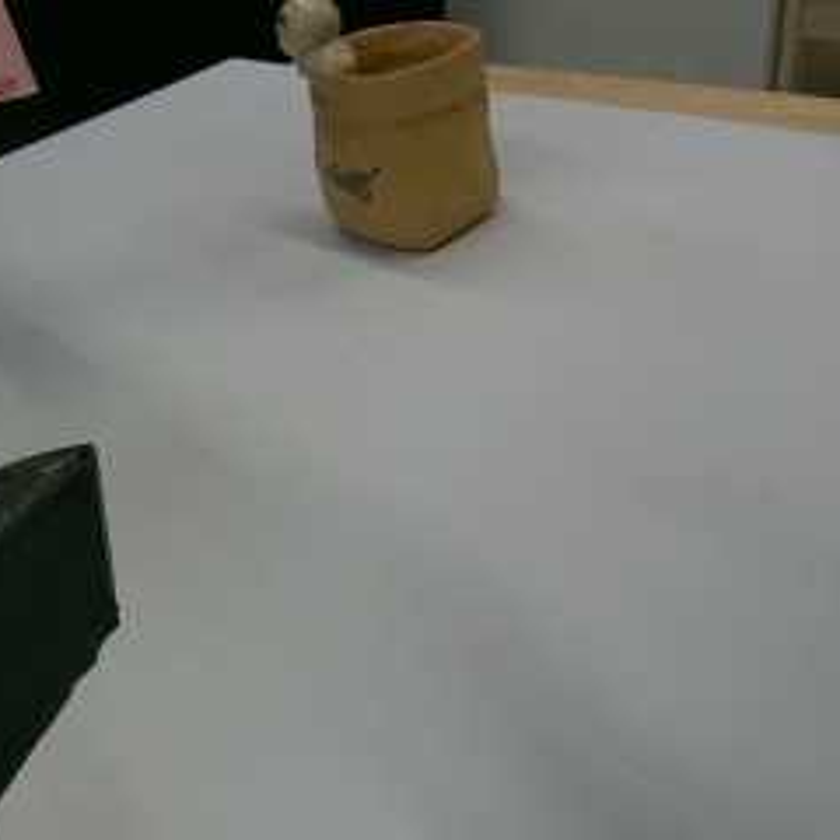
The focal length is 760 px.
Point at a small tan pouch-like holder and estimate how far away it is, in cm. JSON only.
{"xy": [407, 162], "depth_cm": 31.0}
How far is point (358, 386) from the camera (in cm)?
26.9
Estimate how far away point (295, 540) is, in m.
0.218
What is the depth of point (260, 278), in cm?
34.6
